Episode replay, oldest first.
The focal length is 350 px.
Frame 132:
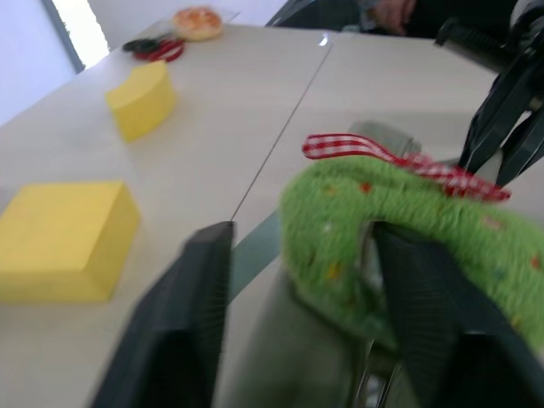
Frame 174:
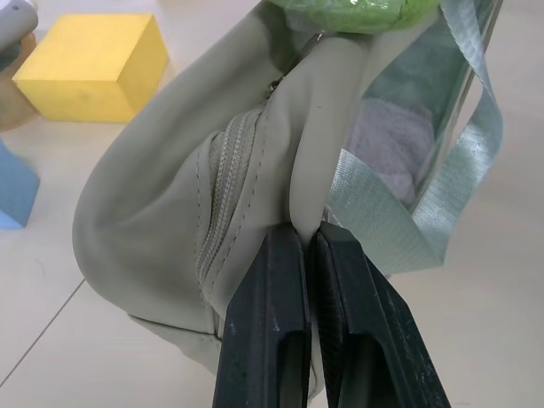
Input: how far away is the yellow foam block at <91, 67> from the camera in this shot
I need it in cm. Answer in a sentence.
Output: From the lens, the yellow foam block at <91, 67> is about 28.8 cm away.
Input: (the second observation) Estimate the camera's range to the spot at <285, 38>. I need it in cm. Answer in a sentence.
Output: Along the camera's viewing axis, the spot at <285, 38> is 11.5 cm out.
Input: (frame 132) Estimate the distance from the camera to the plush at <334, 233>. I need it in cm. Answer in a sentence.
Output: Along the camera's viewing axis, the plush at <334, 233> is 9.3 cm out.
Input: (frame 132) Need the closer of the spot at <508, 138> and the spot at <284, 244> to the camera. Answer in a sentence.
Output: Looking at the spot at <508, 138> and the spot at <284, 244>, what sits nearer the lens is the spot at <284, 244>.
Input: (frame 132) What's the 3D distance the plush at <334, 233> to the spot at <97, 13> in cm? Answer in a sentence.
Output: Going straight from the plush at <334, 233> to the spot at <97, 13> covers 92.6 cm.
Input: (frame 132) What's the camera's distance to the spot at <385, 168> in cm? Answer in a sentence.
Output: Seen from the camera, the spot at <385, 168> lies at a depth of 9.7 cm.
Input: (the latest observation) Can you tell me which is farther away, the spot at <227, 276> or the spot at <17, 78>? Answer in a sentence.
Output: Seen from the camera, of the spot at <227, 276> and the spot at <17, 78> the further one is the spot at <17, 78>.
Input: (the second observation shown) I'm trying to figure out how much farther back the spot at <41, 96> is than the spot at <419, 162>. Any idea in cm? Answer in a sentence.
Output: The spot at <41, 96> is more remote from the camera than the spot at <419, 162> by 5.9 cm.
